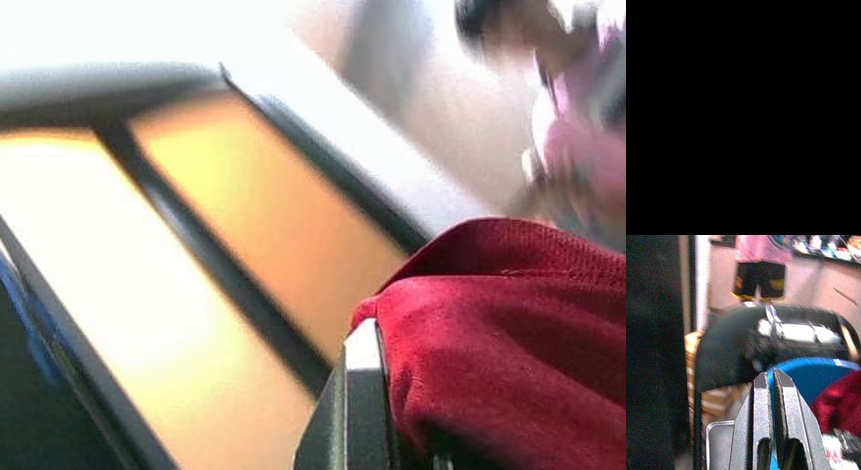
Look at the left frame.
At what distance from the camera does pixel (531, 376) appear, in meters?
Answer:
Approx. 0.067 m.
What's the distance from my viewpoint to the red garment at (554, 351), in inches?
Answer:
Approx. 3.2 in.
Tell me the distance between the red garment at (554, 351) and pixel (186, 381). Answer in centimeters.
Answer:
Approx. 89.9 cm.
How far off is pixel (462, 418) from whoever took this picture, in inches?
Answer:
Approx. 2.5 in.
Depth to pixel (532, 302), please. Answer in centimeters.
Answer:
Approx. 8.8 cm.
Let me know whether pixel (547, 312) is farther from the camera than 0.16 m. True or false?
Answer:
False.
